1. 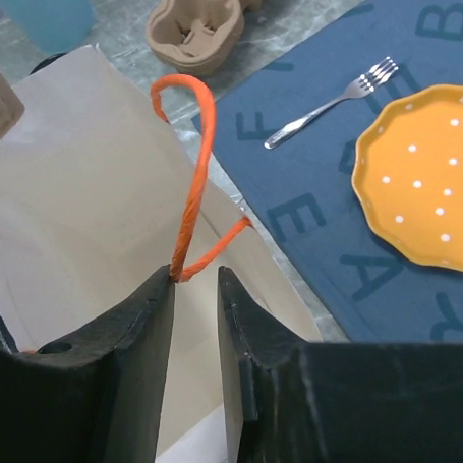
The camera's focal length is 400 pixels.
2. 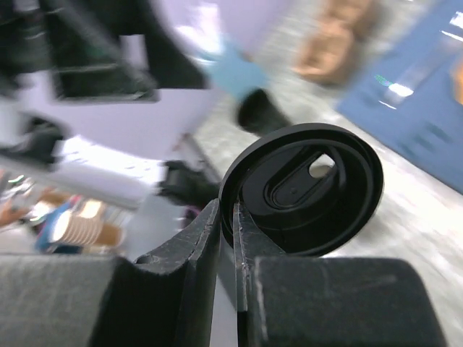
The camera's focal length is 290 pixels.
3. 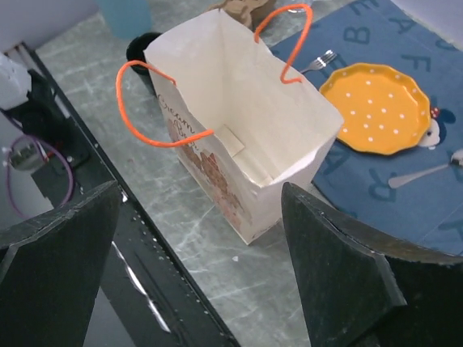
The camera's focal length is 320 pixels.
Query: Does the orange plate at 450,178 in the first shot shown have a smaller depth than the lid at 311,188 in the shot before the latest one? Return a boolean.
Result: False
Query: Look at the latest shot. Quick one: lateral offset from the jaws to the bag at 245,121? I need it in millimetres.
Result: Right by 60 mm
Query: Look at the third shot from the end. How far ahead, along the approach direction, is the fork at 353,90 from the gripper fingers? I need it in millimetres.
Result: 334 mm
